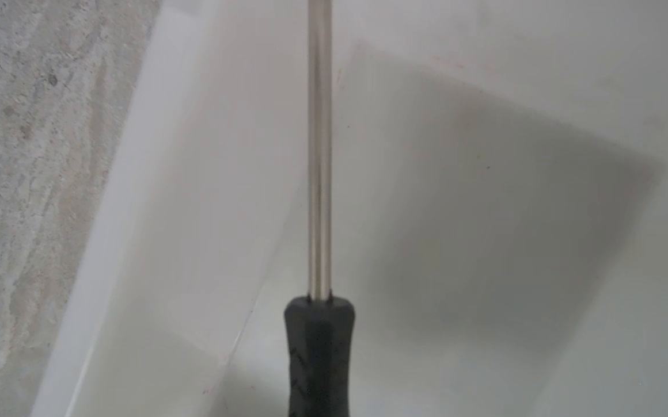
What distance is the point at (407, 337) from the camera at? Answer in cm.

13.5cm

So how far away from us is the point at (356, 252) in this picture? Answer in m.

0.141m

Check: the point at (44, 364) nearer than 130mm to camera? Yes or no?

No

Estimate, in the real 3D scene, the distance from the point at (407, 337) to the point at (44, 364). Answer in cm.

17.3cm

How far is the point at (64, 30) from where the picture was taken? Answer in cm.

17.8cm

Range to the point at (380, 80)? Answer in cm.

13.8cm

